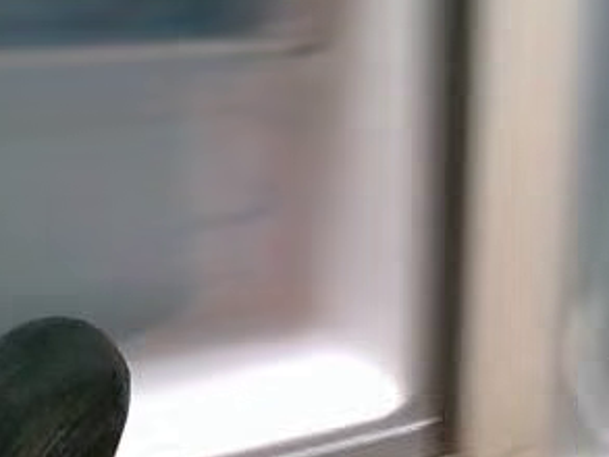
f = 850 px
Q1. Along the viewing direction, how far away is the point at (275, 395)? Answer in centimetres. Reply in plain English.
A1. Measured from the camera, the point at (275, 395) is 48 centimetres away.

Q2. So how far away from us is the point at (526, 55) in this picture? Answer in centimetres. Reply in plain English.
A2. The estimated depth of the point at (526, 55) from the camera is 28 centimetres.

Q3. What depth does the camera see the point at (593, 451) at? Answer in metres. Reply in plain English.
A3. Relative to the camera, the point at (593, 451) sits at a depth of 0.34 metres.

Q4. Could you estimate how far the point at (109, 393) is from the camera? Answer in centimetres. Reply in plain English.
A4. The estimated depth of the point at (109, 393) from the camera is 9 centimetres.

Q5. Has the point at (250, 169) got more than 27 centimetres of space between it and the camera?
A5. yes

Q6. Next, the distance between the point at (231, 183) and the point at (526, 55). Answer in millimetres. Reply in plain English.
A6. distance from the point at (231, 183) to the point at (526, 55) is roughly 302 millimetres

